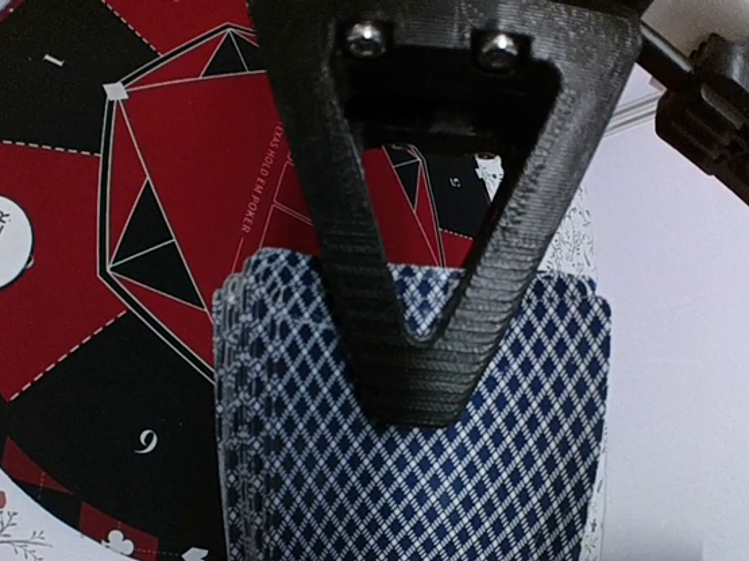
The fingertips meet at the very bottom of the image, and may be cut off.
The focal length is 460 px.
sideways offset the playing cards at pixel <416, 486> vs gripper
right by 0.5 centimeters
